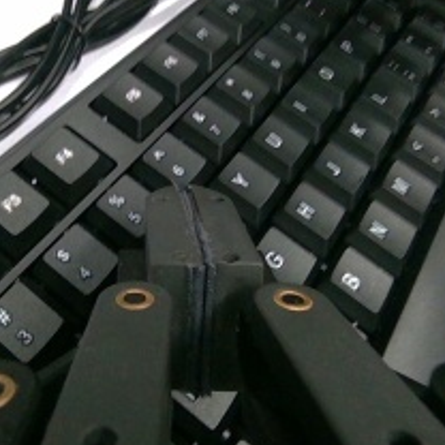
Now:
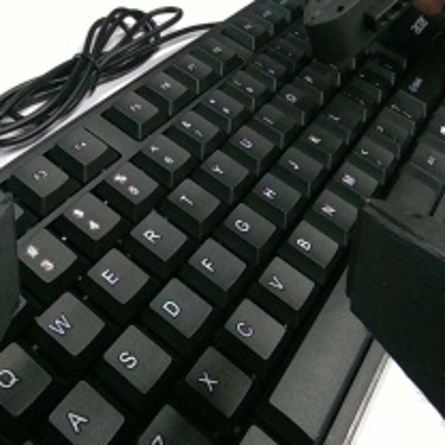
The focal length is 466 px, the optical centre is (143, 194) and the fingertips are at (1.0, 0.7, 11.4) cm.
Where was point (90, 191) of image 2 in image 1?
[78, 221]
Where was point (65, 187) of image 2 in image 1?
[44, 216]
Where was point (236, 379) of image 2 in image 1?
out of view
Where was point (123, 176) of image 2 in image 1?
[119, 197]
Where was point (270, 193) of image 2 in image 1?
[307, 211]
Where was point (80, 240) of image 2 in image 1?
[66, 293]
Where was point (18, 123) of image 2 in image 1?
out of view
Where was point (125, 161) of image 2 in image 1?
[121, 172]
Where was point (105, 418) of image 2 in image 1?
out of view
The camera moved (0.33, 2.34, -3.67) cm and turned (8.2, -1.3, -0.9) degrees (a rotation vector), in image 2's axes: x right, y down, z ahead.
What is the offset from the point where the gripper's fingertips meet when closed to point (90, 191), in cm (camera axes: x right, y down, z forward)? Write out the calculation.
Match in image 1: (78, 221)
Lens distortion: small
With the camera's turn undone = (78, 221) rotated by (-8.2, 1.3, 0.9) degrees = (87, 288)
Parallax in y = 288 - 191 = 97 px
Pixels from centre = 288 - 194 = 94 px
Depth = (focal length * move down - pixels from centre * move ahead) / parallax = (466 * 2.34 - 94 * (-3.67)) / 97 = (1090.44 - (-344.98)) / 97 = 1435.42 / 97 = 14.8 cm
Right of the camera = (x - centre x) * depth / focal length = (90 - 143) * 14.8 / 466 = -1.7 cm
Down from the camera = (y - centre y) * depth / focal length = (191 - 194) * 14.8 / 466 = -0.1 cm
From the fingertips = (right, down, depth) - fingertips = (-1.7, -0.1, 14.8) - (1.0, 0.7, 11.4) = (-2.7, -0.8, 3.4) cm
Between the fingers? no
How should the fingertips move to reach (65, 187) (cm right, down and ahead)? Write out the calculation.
Match in image 1: (44, 216)
Lens distortion: small
With the camera's turn undone = (44, 216) rotated by (-8.2, 1.3, 0.9) degrees = (53, 282)
Parallax in y = 282 - 187 = 95 px
Pixels from centre = 282 - 194 = 88 px
Depth = (focal length * move down - pixels from centre * move ahead) / parallax = (466 * 2.34 - 88 * (-3.67)) / 95 = (1090.44 - (-322.96)) / 95 = 1413.4 / 95 = 14.9 cm
Right of the camera = (x - centre x) * depth / focal length = (65 - 143) * 14.9 / 466 = -2.5 cm
Down from the camera = (y - centre y) * depth / focal length = (187 - 194) * 14.9 / 466 = -0.2 cm
From the fingertips = (right, down, depth) - fingertips = (-2.5, -0.2, 14.9) - (1.0, 0.7, 11.4) = (-3.5, -0.9, 3.5) cm
Between the fingers? no
